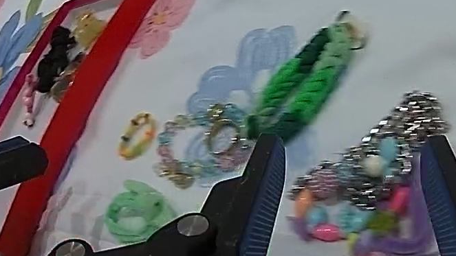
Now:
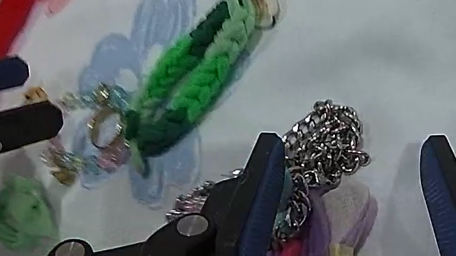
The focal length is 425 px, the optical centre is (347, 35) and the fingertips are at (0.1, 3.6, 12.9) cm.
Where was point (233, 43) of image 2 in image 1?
[337, 58]
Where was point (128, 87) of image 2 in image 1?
[240, 104]
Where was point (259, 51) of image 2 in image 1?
[356, 63]
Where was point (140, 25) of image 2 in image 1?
[244, 56]
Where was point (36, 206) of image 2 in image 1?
[157, 205]
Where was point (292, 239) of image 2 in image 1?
[399, 186]
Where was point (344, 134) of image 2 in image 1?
[428, 112]
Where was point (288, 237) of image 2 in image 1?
[397, 184]
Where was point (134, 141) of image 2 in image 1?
[254, 141]
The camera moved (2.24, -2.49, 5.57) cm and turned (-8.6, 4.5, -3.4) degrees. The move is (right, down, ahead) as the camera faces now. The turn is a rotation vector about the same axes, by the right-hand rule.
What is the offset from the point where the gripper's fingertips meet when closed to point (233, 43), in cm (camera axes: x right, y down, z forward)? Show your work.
Match in image 1: (337, 58)
Lens distortion: small
Corrected for the turn = (337, 58) rotated by (8.6, -4.5, 3.4) degrees = (304, -8)
Disparity in x = 304 - 233 = 71 px
Pixels from centre = 304 - 347 = -43 px
Depth = (focal length * move right - pixels from centre * move ahead) / disparity = (425 * 2.24 - (-43) * 5.57) / 71 = (952 - (-239.51)) / 71 = 1191.51 / 71 = 16.8 cm
Right of the camera = (x - centre x) * depth / focal length = (233 - 347) * 16.8 / 425 = -4.5 cm
Down from the camera = (y - centre y) * depth / focal length = (43 - 35) * 16.8 / 425 = 0.3 cm
Offset = (right, down, depth) - fingertips = (-4.5, 0.3, 16.8) - (0.1, 3.6, 12.9) = (-4.6, -3.3, 3.9) cm
Would closing now pinch that exact spot? no
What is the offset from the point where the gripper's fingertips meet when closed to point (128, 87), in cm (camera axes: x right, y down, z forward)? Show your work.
Match in image 1: (240, 104)
Lens distortion: too large to triangulate
Depth ≈ 18.5 cm
Right of the camera ≈ -10.6 cm
Down from the camera ≈ 2.5 cm
Offset = (right, down, depth) - fingertips = (-10.6, 2.5, 18.5) - (0.1, 3.6, 12.9) = (-10.7, -1.1, 5.6) cm
Would closing now pinch that exact spot? no
